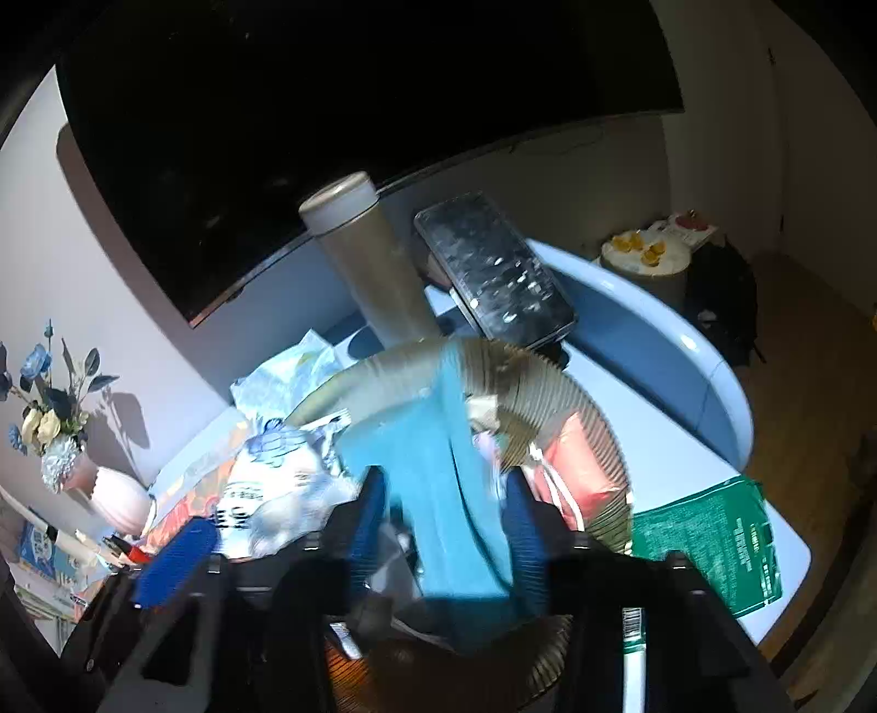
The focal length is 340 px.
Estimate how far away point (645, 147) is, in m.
0.531
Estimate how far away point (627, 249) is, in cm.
62.0
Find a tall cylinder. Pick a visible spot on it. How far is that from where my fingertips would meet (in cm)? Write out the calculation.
Where the fingertips would meet: at (445, 482), depth ≈ 12.9 cm
Tall cylinder: at (348, 221), depth ≈ 25.4 cm
Ahead = object depth − fingertip depth = 25.4 − 12.9 = 12.5 cm
Right of the fingertips ≈ -8.1 cm
Down from the fingertips ≈ -17.9 cm
Total distance = √(ahead² + right² + down²) = √(12.5² + (-8.1)² + (-17.9)²) = 23.3 cm
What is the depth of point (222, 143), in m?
0.213
